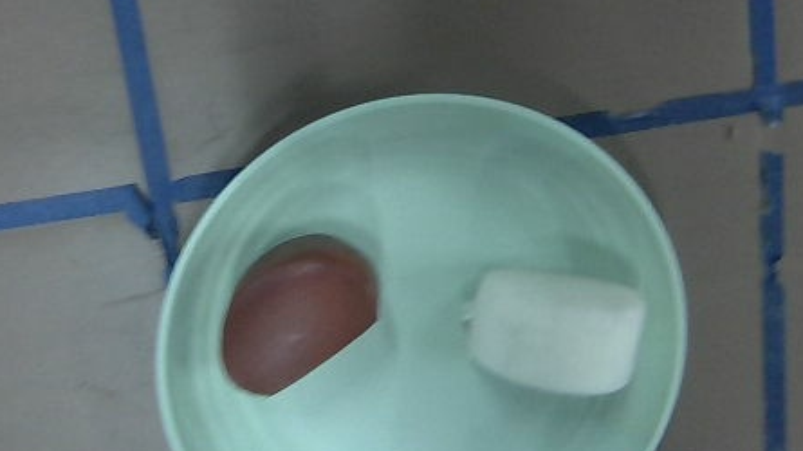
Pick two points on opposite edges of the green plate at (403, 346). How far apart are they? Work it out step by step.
Real span ≈ 19.7 cm
Edge pixels: (159, 346), (684, 346)
Span in the image = 684 - 159 = 525 px
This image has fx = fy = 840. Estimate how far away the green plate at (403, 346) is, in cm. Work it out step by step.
Depth = focal length * real span / span in the image = 840 * 19.7 / 525 = 31.5 cm
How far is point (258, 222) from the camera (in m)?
0.320
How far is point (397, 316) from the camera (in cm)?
33.5
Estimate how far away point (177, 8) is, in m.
0.313
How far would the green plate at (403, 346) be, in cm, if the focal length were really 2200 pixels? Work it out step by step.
Depth = focal length * real span / span in the image = 2200 * 19.7 / 525 = 82.6 cm
